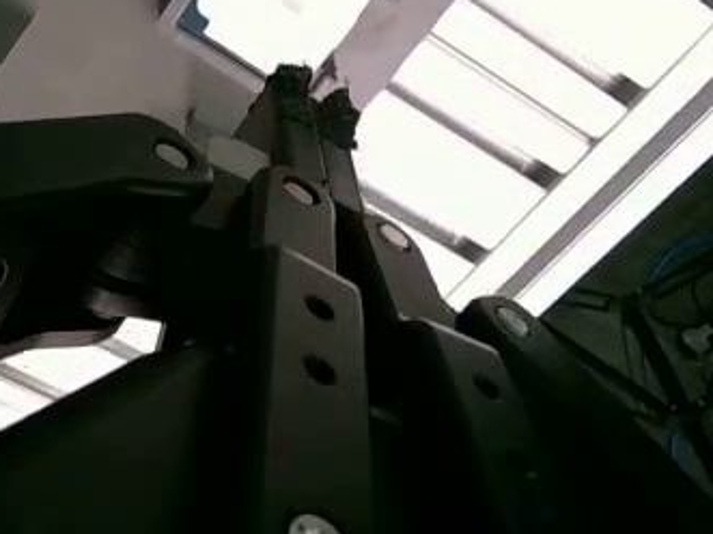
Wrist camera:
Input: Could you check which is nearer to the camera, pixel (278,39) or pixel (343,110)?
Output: pixel (343,110)
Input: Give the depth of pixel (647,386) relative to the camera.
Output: about 122.6 cm
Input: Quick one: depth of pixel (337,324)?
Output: about 9.4 cm
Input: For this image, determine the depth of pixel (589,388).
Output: about 11.8 cm
